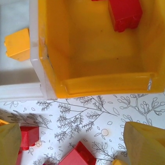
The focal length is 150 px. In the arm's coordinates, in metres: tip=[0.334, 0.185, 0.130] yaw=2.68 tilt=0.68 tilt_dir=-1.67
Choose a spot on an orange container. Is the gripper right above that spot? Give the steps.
Orange container: at (107, 81)
Where the gripper would land: (95, 114)
Offset right in the image ≈ 0.020 m
Offset up in the image ≈ 0.038 m
Image right, in the arm's axes = (cos(yaw), sin(yaw)) = (cos(2.68), sin(2.68)) = (-0.895, 0.445)
Image up, in the arm's axes = (-sin(yaw), cos(yaw)) = (-0.445, -0.895)
Move = offset right · image right + offset up · image up = 0.020 · (-0.895, 0.445) + 0.038 · (-0.445, -0.895) = (-0.035, -0.025) m
Target = tip + move = (0.334, 0.185) + (-0.035, -0.025) = (0.299, 0.160) m
Distance to move = √((-0.035)² + (-0.025)²) = 0.043 m
Lined up (within 0.02 m)? 0.043 ≥ 0.02, so no
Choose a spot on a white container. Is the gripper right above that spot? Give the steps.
White container: at (11, 89)
Where the gripper would land: (95, 114)
Offset right in the image ≈ -0.099 m
Offset up in the image ≈ 0.033 m
Image right, in the arm's axes = (cos(yaw), sin(yaw)) = (cos(2.68), sin(2.68)) = (-0.895, 0.445)
Image up, in the arm's axes = (-sin(yaw), cos(yaw)) = (-0.445, -0.895)
Move = offset right · image right + offset up · image up = -0.099 · (-0.895, 0.445) + 0.033 · (-0.445, -0.895) = (0.074, -0.074) m
Target = tip + move = (0.334, 0.185) + (0.074, -0.074) = (0.408, 0.111) m
Distance to move = √(0.074² + (-0.074)²) = 0.105 m
Lined up (within 0.02 m)? 0.105 ≥ 0.02, so no
